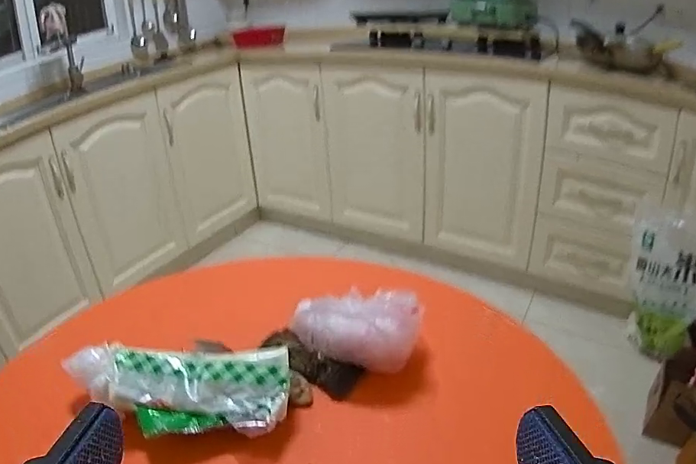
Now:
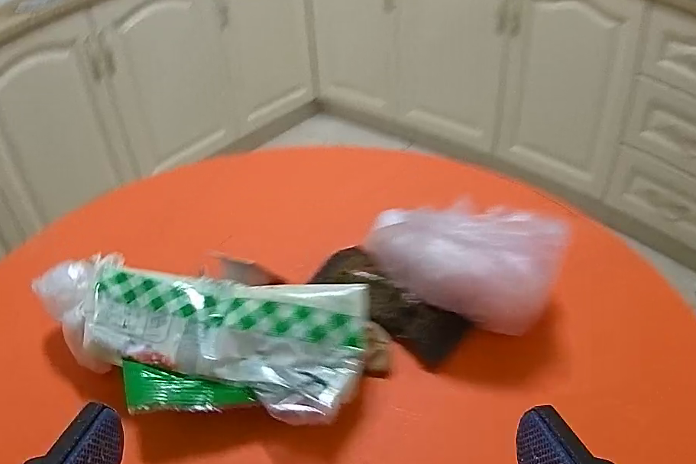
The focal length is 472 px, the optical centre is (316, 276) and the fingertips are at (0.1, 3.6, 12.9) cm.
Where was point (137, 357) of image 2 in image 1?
[146, 403]
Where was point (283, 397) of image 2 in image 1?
[243, 418]
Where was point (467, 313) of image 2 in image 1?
[356, 361]
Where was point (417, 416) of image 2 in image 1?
[333, 430]
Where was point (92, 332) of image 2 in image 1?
[115, 389]
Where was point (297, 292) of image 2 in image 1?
[245, 356]
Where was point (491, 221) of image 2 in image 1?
[372, 299]
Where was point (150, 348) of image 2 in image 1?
[155, 397]
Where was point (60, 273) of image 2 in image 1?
[85, 354]
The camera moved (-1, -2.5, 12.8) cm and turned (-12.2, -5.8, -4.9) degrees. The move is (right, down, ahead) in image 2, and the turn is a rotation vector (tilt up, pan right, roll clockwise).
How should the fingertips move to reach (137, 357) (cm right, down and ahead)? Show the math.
Same point in image 1: (146, 403)
Lens distortion: too large to triangulate
Depth by eye ≈ 20.4 cm
Right of the camera ≈ -8.3 cm
Down from the camera ≈ 3.7 cm
Offset = (right, down, depth) - fingertips = (-8.3, 3.7, 20.4) - (0.1, 3.6, 12.9) = (-8.4, 0.1, 7.5) cm
Between the fingers? no
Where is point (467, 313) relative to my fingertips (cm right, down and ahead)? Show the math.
Same point in image 1: (356, 361)
Lens distortion: too large to triangulate
Depth by eye ≈ 22.4 cm
Right of the camera ≈ 7.4 cm
Down from the camera ≈ 1.8 cm
Offset = (right, down, depth) - fingertips = (7.4, 1.8, 22.4) - (0.1, 3.6, 12.9) = (7.3, -1.8, 9.5) cm
Between the fingers? no
